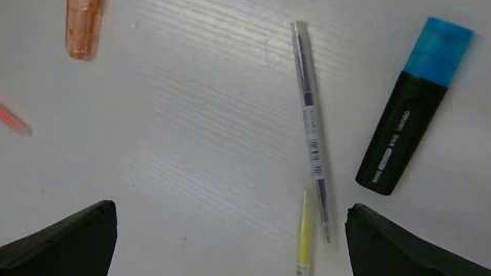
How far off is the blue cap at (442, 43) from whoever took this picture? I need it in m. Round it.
0.22 m or so.
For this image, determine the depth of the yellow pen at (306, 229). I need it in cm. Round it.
Somewhere near 28 cm.
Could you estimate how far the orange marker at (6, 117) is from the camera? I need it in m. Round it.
The orange marker at (6, 117) sits about 0.36 m away.
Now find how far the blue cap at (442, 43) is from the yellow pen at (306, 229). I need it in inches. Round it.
Best guess: 6 in.
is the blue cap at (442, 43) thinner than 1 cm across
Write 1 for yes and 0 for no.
0
